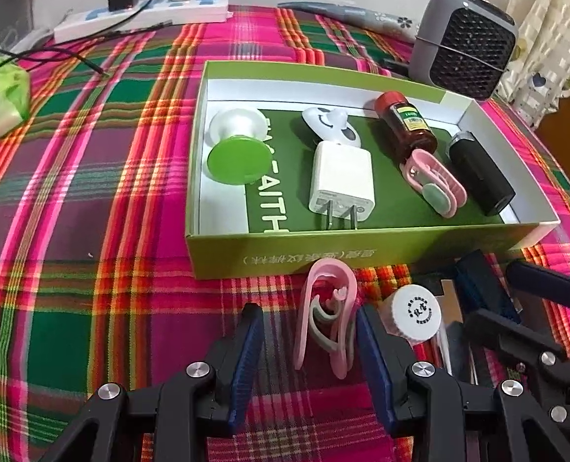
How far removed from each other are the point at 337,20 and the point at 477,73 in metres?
0.260

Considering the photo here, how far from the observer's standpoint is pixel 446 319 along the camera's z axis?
0.128m

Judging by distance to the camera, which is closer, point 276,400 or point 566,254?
point 276,400

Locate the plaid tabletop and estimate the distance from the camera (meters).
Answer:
(61, 243), 0.129 meters

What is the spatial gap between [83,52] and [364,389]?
1.366 ft

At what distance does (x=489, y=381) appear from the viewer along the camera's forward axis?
0.120 m

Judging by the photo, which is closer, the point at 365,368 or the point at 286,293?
the point at 365,368

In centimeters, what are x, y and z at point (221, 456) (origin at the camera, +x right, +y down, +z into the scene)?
(-2.6, 8.6, 9.2)

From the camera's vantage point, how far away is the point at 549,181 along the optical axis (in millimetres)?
247

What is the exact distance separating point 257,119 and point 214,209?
0.054m

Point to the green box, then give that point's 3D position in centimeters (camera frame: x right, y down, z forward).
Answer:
[357, 251], at (3.2, 0.9, 13.0)

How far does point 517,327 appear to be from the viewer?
0.101m

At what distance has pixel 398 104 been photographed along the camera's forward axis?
193mm

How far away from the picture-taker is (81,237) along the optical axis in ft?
0.438

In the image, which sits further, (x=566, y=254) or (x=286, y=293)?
(x=566, y=254)

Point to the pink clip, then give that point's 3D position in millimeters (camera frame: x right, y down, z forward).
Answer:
(326,317), at (17, 37, 124)

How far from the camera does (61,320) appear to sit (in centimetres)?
10.9

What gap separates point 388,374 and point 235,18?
0.441 meters

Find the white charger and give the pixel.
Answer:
[341,179]

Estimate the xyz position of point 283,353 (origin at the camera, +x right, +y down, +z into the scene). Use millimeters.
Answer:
(-1, 51, 120)

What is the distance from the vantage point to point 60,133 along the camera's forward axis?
174 mm
